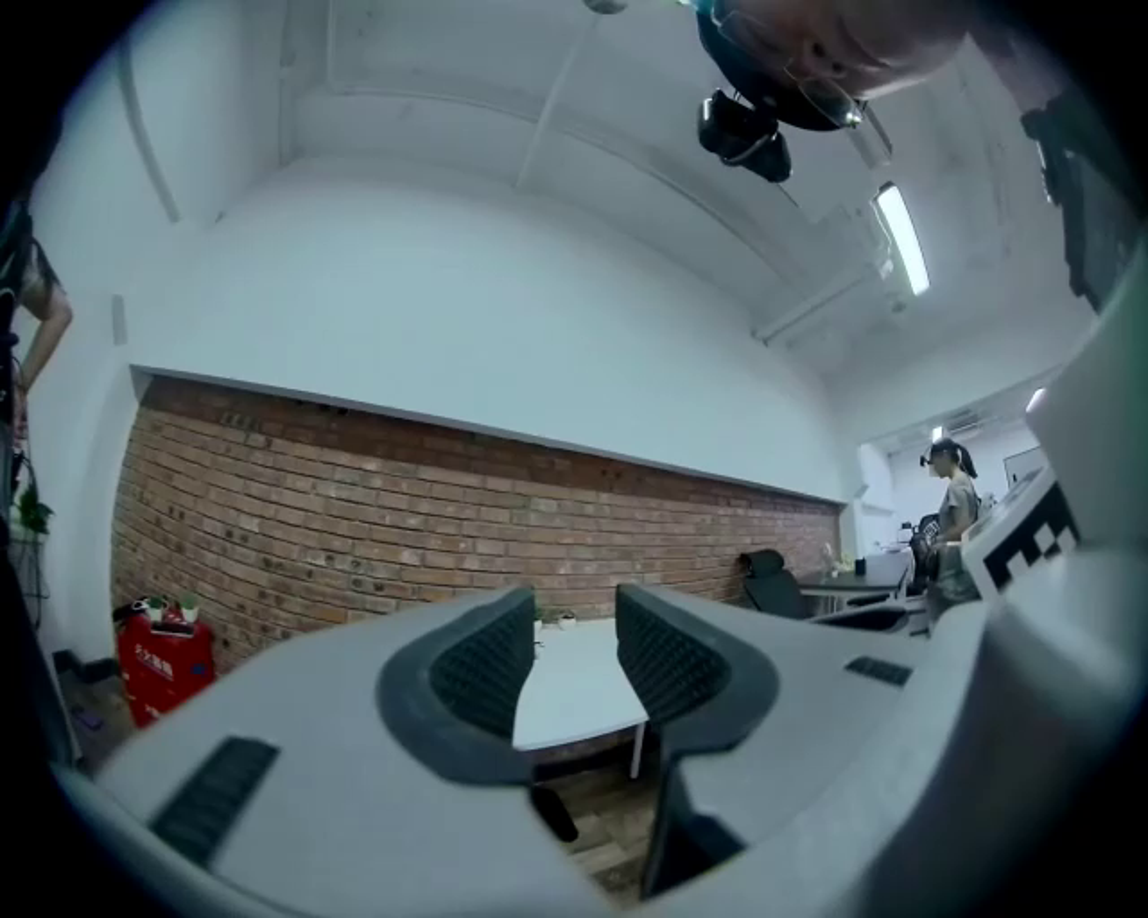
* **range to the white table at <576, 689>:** 50.1 cm.
